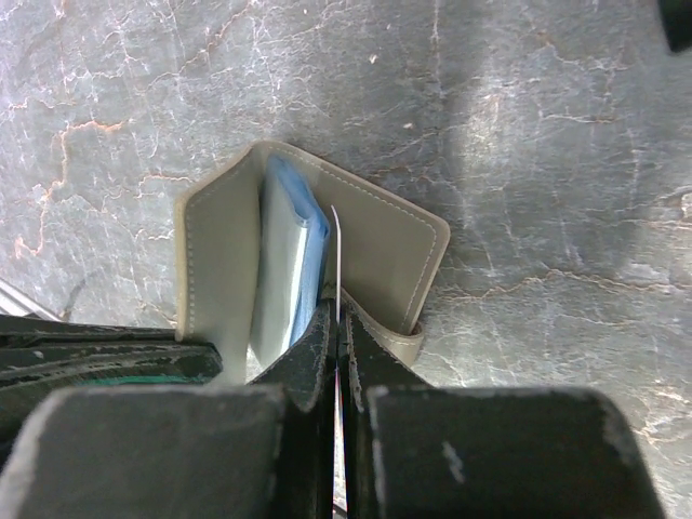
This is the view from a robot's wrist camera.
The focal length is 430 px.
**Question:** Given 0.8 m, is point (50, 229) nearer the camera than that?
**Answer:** Yes

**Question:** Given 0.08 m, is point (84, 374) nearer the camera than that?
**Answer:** No

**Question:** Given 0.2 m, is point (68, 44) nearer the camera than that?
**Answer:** No

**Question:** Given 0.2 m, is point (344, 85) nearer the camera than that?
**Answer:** Yes

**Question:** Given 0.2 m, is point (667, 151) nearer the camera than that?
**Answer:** Yes

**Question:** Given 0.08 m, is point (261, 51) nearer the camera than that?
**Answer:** No

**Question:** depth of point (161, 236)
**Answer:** Approximately 0.251 m

